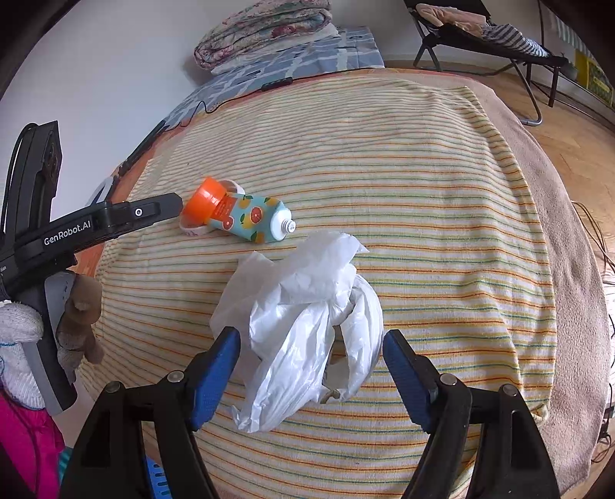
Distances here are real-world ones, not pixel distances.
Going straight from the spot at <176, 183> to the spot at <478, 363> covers 37.4 centimeters.
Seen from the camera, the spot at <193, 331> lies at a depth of 16.6 centimeters.
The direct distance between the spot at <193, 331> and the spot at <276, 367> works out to 10.4 centimeters.
